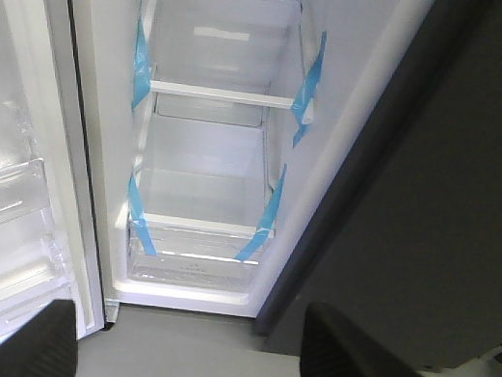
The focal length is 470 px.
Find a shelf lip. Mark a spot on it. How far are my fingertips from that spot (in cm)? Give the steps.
Where the fingertips would meet: at (194, 334), depth: about 12.0 cm
Shelf lip: at (160, 87), depth: about 78.2 cm
Forward = object depth - fingertip depth = 78.2 - 12.0 = 66.2 cm
Right of the fingertips: about -5.6 cm
Down from the fingertips: about -24.1 cm
Total distance = sqrt(forward^2 + right^2 + down^2) = sqrt(66.2^2 + (-5.6)^2 + (-24.1)^2) = 70.7 cm
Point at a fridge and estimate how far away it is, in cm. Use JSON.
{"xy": [102, 154], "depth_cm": 71.0}
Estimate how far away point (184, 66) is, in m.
1.170
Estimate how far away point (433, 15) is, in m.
0.512
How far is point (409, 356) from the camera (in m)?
1.132
